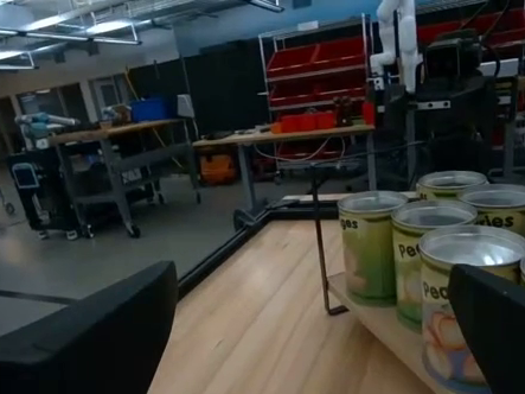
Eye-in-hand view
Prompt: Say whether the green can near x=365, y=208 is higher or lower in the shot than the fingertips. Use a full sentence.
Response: The green can near x=365, y=208 is higher in the shot.

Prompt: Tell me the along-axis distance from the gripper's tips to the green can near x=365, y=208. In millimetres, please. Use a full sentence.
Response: Along the tool axis, the green can near x=365, y=208 sits beyond the tool tip by 243 millimetres.

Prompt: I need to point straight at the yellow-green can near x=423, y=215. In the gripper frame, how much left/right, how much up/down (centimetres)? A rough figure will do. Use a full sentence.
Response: It's 10 centimetres right and 5 centimetres down in the gripper's frame.

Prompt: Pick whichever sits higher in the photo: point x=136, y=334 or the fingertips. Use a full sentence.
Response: The fingertips are higher in the photo.

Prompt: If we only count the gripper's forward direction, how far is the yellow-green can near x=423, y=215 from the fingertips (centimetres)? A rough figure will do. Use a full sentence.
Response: The fingertips would draw even with the yellow-green can near x=423, y=215 after a forward move of 21 centimetres.

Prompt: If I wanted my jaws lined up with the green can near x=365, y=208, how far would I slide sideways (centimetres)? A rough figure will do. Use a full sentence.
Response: For the fingers to line up with the green can near x=365, y=208, the hand should shift 6 centimetres right.

